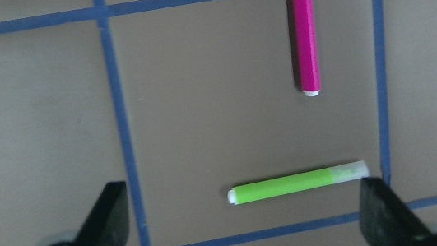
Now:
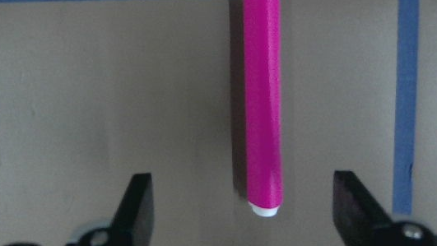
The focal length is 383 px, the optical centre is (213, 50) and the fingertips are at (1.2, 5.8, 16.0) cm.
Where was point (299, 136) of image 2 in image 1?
[325, 55]
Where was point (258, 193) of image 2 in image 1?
[308, 84]
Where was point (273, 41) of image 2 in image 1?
[310, 9]
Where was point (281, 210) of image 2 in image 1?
[320, 92]
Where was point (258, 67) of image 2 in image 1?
[302, 22]
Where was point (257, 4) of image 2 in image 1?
out of view
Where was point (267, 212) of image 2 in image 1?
[313, 93]
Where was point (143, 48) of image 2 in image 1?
[243, 21]
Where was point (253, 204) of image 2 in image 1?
[305, 90]
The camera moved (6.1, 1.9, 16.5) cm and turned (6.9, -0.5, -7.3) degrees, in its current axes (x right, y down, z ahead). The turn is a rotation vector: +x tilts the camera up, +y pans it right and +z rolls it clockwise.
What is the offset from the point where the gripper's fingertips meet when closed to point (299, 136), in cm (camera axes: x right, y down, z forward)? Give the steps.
Same point in image 1: (325, 55)
Lens distortion: small
Without the rotation = (325, 55) rotated by (-6.9, 0.5, 7.3) degrees = (325, 116)
Disparity in x = 325 - 299 = 26 px
Pixels from centre = 325 - 213 = 112 px
Depth = (focal length × move right - pixels from centre × move ahead) / disparity = (383 × 6.1 - 112 × 16.5) / 26 = (2336.3 - 1848) / 26 = 488.3 / 26 = 18.8 cm
Right of the camera = (x - centre x) × depth / focal length = (299 - 213) × 18.8 / 383 = 4.2 cm
Down from the camera = (y - centre y) × depth / focal length = (136 - 50) × 18.8 / 383 = 4.2 cm
Offset = (right, down, depth) - fingertips = (4.2, 4.2, 18.8) - (1.2, 5.8, 16.0) = (3.0, -1.6, 2.8) cm
Would closing now pinch that exact spot? no
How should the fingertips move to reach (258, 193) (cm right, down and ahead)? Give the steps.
Same point in image 1: (308, 84)
Lens distortion: small
Without the rotation = (308, 84) rotated by (-6.9, 0.5, 7.3) degrees = (305, 144)
Disparity in y = 144 - 193 = -49 px
Pixels from centre = 144 - 50 = 94 px
Depth = (focal length × move down - pixels from centre × move ahead) / disparity = (383 × 1.9 - 94 × 16.5) / (-49) = (727.7 - 1551) / (-49) = -823.3 / (-49) = 16.8 cm
Right of the camera = (x - centre x) × depth / focal length = (258 - 213) × 16.8 / 383 = 2.0 cm
Down from the camera = (y - centre y) × depth / focal length = (193 - 50) × 16.8 / 383 = 6.3 cm
Offset = (right, down, depth) - fingertips = (2.0, 6.3, 16.8) - (1.2, 5.8, 16.0) = (0.8, 0.5, 0.8) cm
Would closing now pinch that exact spot? maybe
